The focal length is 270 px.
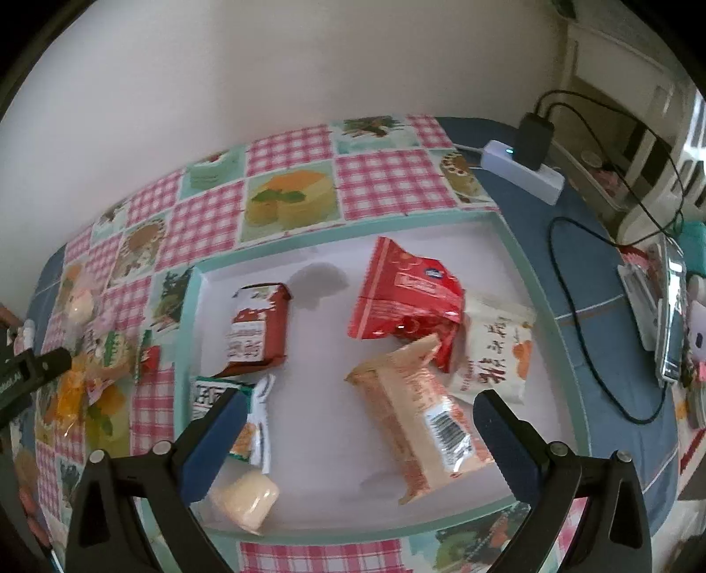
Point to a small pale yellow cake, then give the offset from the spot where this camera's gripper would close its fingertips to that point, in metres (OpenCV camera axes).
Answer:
[245,500], offset (-0.071, 0.082, -0.001)

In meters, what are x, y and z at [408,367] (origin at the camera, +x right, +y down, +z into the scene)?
(0.030, 0.034, 0.158)

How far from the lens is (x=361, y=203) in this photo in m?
0.276

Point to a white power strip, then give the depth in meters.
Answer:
(524, 176), 0.263 meters

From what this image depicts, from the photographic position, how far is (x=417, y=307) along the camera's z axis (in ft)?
0.539

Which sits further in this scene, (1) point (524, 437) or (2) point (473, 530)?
(2) point (473, 530)

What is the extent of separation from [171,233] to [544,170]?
500 millimetres

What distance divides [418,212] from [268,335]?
190 mm

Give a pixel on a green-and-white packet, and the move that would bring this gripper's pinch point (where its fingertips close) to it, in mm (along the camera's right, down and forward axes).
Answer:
[256,423], offset (-66, 36, 26)

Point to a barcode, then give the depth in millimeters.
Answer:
[450,438], 135 millimeters

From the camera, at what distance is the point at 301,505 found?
0.499 feet

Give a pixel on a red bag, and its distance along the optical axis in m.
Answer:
(406,295), 0.166 m

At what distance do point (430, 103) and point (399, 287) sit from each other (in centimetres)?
39.4

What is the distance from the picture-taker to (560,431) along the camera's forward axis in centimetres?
15.2

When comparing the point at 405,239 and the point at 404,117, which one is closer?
the point at 405,239

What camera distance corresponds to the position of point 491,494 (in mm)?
142

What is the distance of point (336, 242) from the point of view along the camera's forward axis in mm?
236

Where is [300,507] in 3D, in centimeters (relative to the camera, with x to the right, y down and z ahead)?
(-4.0, 13.8, 15.2)

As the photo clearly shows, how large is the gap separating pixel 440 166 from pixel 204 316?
1.043ft

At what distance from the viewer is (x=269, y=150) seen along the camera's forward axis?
0.328 metres

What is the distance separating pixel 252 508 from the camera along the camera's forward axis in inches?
5.01

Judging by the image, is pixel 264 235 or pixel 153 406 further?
pixel 264 235

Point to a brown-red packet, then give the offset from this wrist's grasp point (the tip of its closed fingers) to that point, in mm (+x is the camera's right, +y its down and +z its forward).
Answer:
[256,331], offset (-75, -22, 58)
